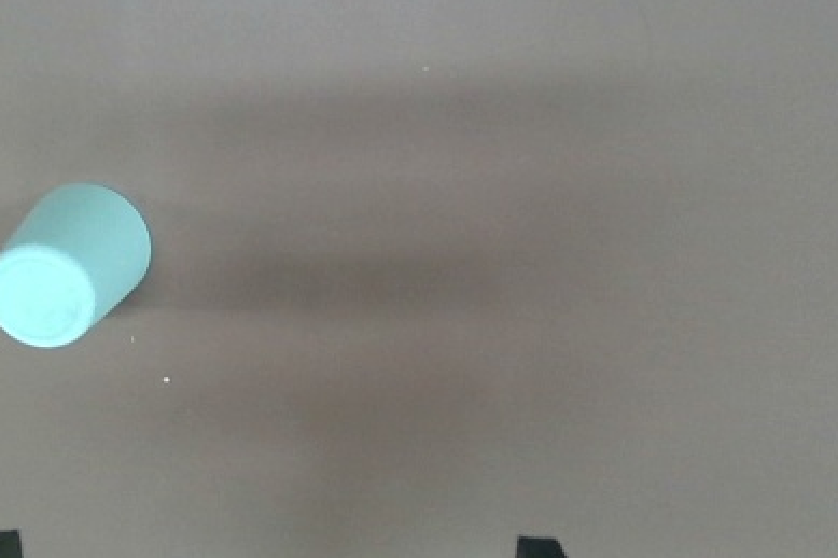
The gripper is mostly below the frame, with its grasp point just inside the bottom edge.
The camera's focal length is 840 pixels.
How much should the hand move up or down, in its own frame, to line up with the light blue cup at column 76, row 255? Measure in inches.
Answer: The up/down offset of the light blue cup at column 76, row 255 from the tool axis, in the tool frame, is 1.1 inches up.
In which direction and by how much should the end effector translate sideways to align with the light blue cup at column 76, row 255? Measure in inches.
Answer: 4.5 inches left to line up with the light blue cup at column 76, row 255.
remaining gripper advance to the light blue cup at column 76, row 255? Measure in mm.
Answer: 258 millimetres forward.
